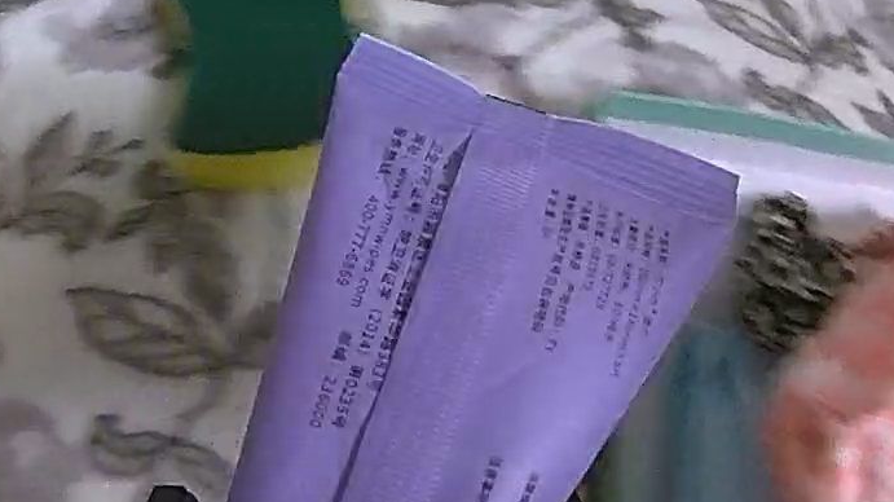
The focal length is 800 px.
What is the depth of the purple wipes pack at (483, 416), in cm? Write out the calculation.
Real span ≈ 4.5 cm
Endpoints: (272, 359), (600, 448)
Span in pixels = √((600 − 272)² + (448 − 359)²) = 340 px
Depth = focal length × real span / span in pixels = 800 × 4.5 / 340 = 10.6 cm
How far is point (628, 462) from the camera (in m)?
0.22
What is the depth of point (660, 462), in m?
0.23
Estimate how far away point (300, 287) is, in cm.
10.5
